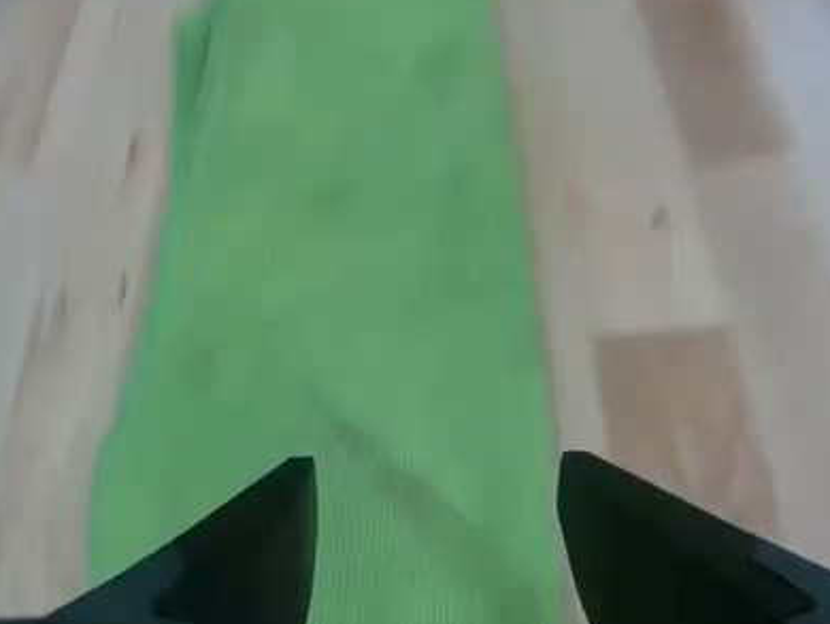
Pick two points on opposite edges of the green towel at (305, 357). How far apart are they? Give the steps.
True size ≈ 15.3 cm
Edges: (135, 357), (543, 357)
Size in pixels = 543 - 135 = 408 px
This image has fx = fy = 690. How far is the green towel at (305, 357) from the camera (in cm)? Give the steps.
Distance = focal length × true size / size in pixels = 690 × 15.3 / 408 = 25.9 cm
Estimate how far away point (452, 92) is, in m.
0.307
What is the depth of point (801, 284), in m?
0.239
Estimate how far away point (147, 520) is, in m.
0.233
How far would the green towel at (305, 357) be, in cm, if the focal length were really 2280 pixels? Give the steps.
Distance = focal length × true size / size in pixels = 2280 × 15.3 / 408 = 85.5 cm
